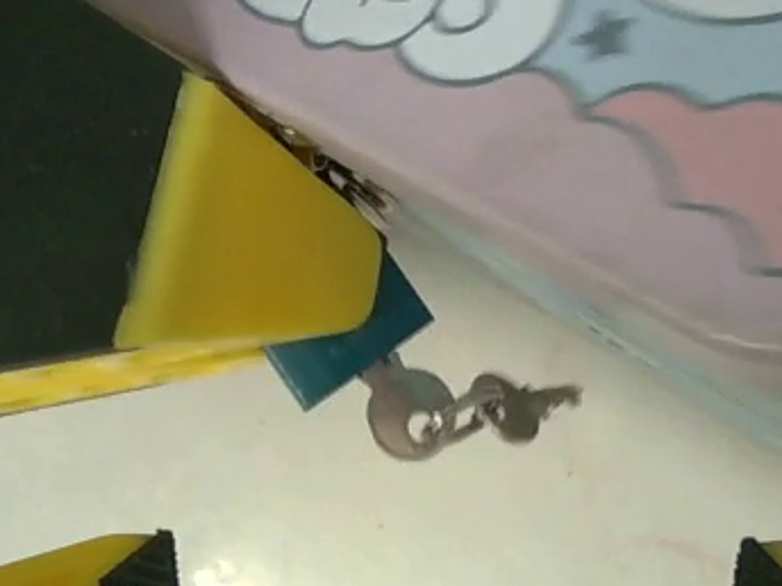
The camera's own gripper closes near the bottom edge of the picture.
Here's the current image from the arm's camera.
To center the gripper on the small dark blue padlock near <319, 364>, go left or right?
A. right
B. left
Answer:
B. left
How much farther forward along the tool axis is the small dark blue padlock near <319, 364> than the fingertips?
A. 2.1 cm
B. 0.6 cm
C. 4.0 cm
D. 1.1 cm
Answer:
C. 4.0 cm
